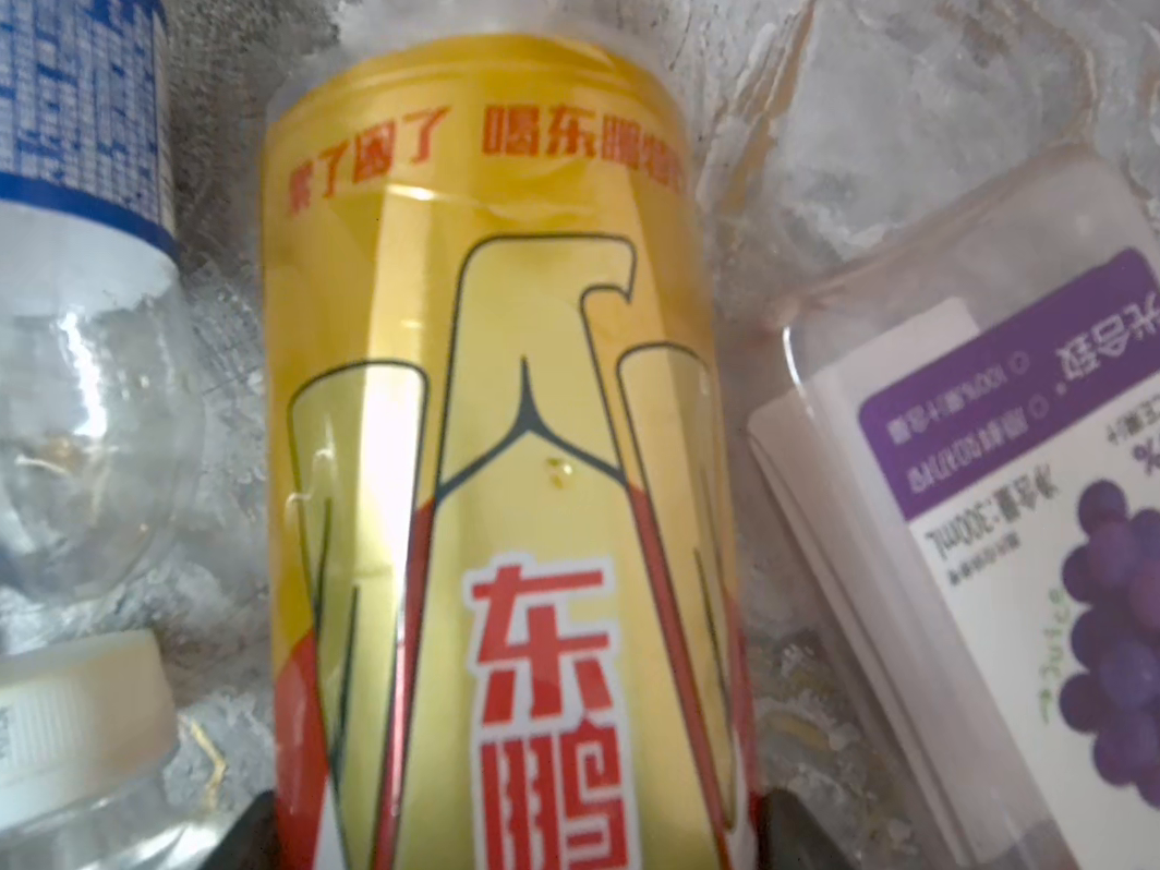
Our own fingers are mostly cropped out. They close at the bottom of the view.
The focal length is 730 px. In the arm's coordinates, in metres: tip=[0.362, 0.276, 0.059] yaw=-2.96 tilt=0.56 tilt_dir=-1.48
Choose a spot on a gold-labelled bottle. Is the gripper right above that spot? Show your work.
Gold-labelled bottle: at (488, 341)
Where the gripper would land: (513, 831)
Error right in the picture ~ -0.004 m
Error up in the picture ~ 0.056 m
Picture right, in the arm's axes = (cos(yaw), sin(yaw)) = (cos(-2.96), sin(-2.96)) = (-0.984, -0.181)
Picture up, in the arm's axes = (-sin(yaw), cos(yaw)) = (0.181, -0.984)
Move = error right * picture right + error up * picture up = -0.004 * (-0.984, -0.181) + 0.056 * (0.181, -0.984) = (0.014, -0.054) m
Target = tip + move = (0.362, 0.276) + (0.014, -0.054) = (0.376, 0.222) m
Distance to move = sqrt(0.014**2 + (-0.054)**2) = 0.056 m
Lined up (within 0.02 m)? 0.056 >= 0.02, so no
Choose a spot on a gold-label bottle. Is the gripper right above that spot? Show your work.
Gold-label bottle: at (499, 452)
Where the gripper would land: (513, 831)
Error right in the picture ~ -0.003 m
Error up in the picture ~ 0.044 m
Picture right, in the arm's axes = (cos(yaw), sin(yaw)) = (cos(-2.96), sin(-2.96)) = (-0.984, -0.181)
Picture up, in the arm's axes = (-sin(yaw), cos(yaw)) = (0.181, -0.984)
Move = error right * picture right + error up * picture up = -0.003 * (-0.984, -0.181) + 0.044 * (0.181, -0.984) = (0.011, -0.043) m
Target = tip + move = (0.362, 0.276) + (0.011, -0.043) = (0.373, 0.233) m
Distance to move = sqrt(0.011**2 + (-0.043)**2) = 0.044 m
Lined up (within 0.02 m)? 0.044 >= 0.02, so no
